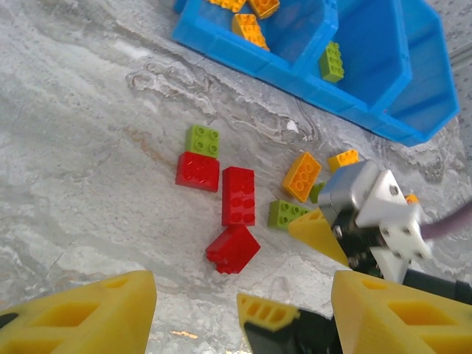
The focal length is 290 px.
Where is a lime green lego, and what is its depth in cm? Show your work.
Position in the image: (202, 140)
Endpoints: (185, 136), (218, 144)
Apparent span = √((218 - 185)² + (144 - 136)²) = 34 px
Physical span ≈ 3.6 cm
Depth = focal length × physical span / apparent span = 290 × 3.6 / 34 = 30.7 cm
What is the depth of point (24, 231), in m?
0.224
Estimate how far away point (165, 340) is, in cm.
25.9
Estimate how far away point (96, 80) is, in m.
0.280
